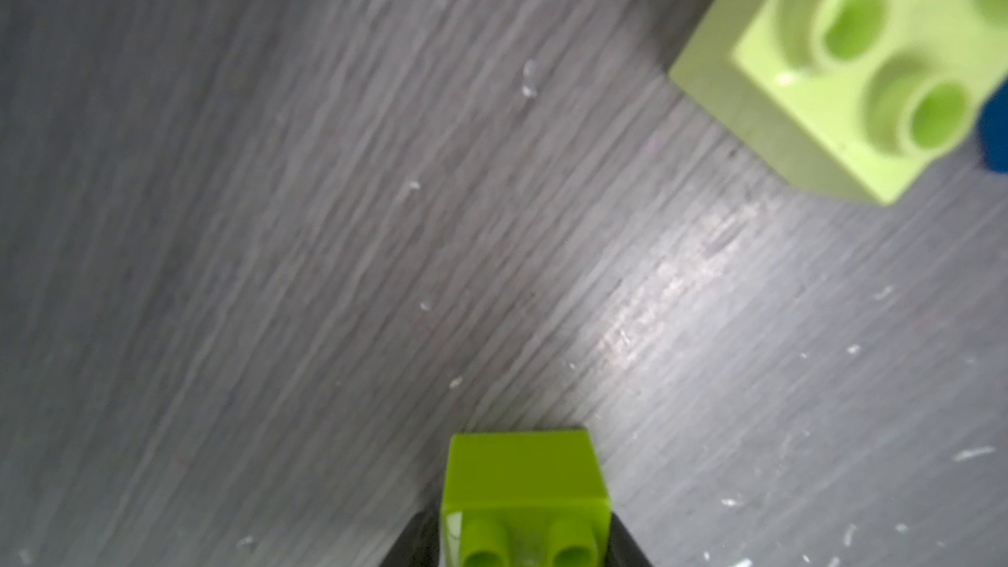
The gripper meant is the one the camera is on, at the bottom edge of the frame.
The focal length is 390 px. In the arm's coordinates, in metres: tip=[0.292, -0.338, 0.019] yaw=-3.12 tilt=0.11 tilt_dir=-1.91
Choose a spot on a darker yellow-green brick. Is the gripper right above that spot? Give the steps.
Darker yellow-green brick: at (524, 480)
Spot straight below the gripper: (507, 535)
Offset right in the picture ≈ 0.003 m
Offset up in the picture ≈ 0.026 m
Picture right, in the arm's axes = (cos(yaw), sin(yaw)) = (cos(-3.12), sin(-3.12)) = (-1.000, -0.022)
Picture up, in the arm's axes = (-sin(yaw), cos(yaw)) = (0.022, -1.000)
Move = offset right × picture right + offset up × picture up = 0.003 × (-1.000, -0.022) + 0.026 × (0.022, -1.000) = (-0.002, -0.026) m
Target = tip + move = (0.292, -0.338) + (-0.002, -0.026) = (0.290, -0.364) m
Distance to move = √((-0.002)² + (-0.026)²) = 0.026 m
Lined up (within 0.02 m)? 0.026 ≥ 0.02, so no
